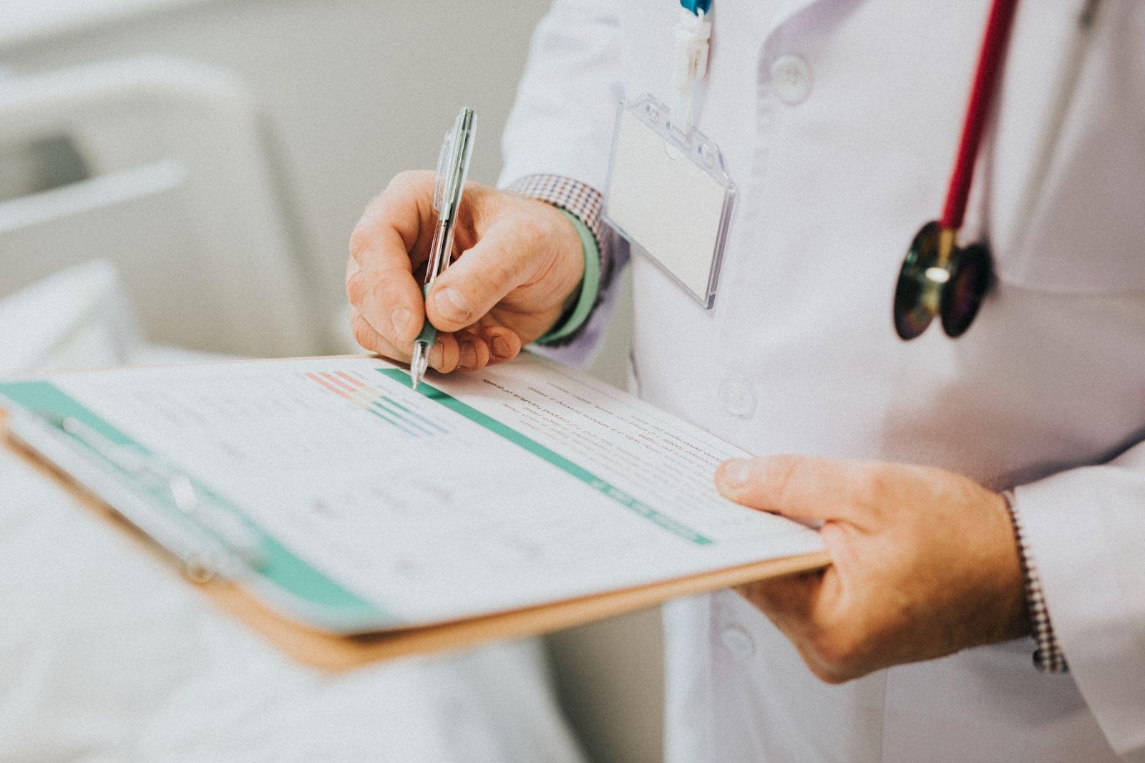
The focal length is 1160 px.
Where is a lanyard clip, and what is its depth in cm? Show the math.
Location: (690, 47)
Endpoints: (686, 89), (698, 7)
Size in pixels = sqrt((698 - 686)^2 + (89 - 7)^2) = 83 px
Real size ≈ 3.7 cm
Depth = focal length * real size / size in pixels = 1160 * 3.7 / 83 = 51.7 cm
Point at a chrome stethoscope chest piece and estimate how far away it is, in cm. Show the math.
Location: (940, 283)
Endpoints: (910, 338), (955, 232)
Size in pixels = sqrt((955 - 910)^2 + (338 - 232)^2) = 115 px
Real size ≈ 4.5 cm
Depth = focal length * real size / size in pixels = 1160 * 4.5 / 115 = 45.4 cm
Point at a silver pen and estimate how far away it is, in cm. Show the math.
Location: (444, 223)
Endpoints: (415, 389), (465, 107)
Size in pixels = sqrt((465 - 415)^2 + (389 - 107)^2) = 286 px
Real size ≈ 13.4 cm
Depth = focal length * real size / size in pixels = 1160 * 13.4 / 286 = 54.3 cm
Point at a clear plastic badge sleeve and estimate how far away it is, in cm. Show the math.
Location: (669, 196)
Endpoints: (635, 102), (710, 306)
Size in pixels = sqrt((710 - 635)^2 + (306 - 102)^2) = 217 px
Real size ≈ 10.6 cm
Depth = focal length * real size / size in pixels = 1160 * 10.6 / 217 = 56.7 cm
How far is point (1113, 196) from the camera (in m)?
0.44
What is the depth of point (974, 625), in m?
0.46
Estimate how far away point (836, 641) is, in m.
0.45
